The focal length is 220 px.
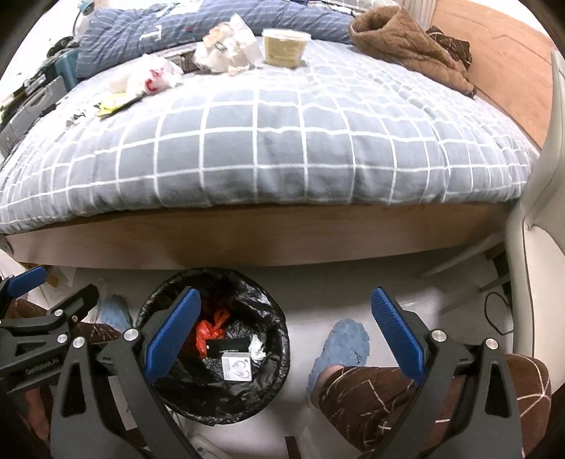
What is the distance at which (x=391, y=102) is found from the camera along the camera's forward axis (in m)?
0.241

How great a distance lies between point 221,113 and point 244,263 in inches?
9.77

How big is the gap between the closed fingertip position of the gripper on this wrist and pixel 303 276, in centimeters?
51.8

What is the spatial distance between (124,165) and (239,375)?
509 mm

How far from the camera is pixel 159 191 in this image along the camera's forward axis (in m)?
0.182

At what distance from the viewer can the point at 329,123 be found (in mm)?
197

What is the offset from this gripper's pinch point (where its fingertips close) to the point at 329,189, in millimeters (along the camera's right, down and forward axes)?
(40, -76, 78)

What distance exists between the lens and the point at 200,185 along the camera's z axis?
0.608 ft

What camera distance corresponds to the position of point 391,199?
218 millimetres

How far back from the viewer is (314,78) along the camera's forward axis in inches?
10.48

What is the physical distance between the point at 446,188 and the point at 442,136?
0.070 metres

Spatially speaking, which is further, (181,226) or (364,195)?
(181,226)

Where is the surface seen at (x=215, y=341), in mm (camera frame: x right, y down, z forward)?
(-184, 286, 483)

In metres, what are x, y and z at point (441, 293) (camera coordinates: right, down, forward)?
(0.560, 0.229, 0.619)

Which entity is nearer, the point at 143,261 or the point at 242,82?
the point at 242,82

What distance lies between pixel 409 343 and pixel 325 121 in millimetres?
202

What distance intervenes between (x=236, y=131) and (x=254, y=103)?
0.040 m

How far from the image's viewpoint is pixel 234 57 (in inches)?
10.26

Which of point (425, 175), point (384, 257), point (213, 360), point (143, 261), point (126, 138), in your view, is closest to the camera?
point (126, 138)

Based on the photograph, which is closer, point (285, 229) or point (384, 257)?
point (285, 229)

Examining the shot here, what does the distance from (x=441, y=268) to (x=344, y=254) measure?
0.429m

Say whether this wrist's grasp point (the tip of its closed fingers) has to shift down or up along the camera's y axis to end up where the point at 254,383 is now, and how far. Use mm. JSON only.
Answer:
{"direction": "down", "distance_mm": 267}

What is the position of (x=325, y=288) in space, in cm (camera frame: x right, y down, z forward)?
(11.2, 17.3, 61.8)

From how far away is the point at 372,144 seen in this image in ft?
0.647

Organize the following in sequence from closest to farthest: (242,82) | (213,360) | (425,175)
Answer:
(425,175), (242,82), (213,360)

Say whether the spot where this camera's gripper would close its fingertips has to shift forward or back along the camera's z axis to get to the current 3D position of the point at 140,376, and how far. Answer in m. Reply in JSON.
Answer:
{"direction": "back", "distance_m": 0.086}

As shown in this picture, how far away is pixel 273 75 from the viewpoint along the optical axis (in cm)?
25.8
